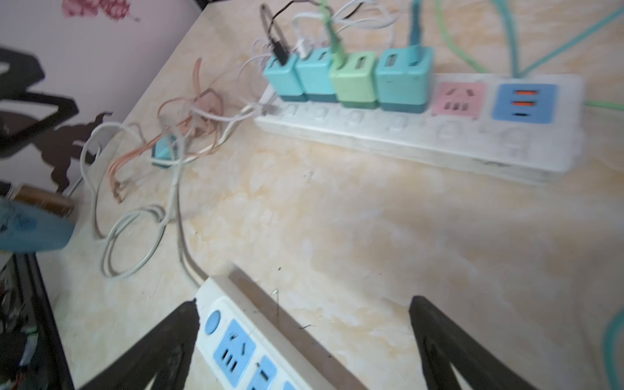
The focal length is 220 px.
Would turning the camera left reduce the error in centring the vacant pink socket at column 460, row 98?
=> no
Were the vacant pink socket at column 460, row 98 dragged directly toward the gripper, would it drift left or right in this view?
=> left
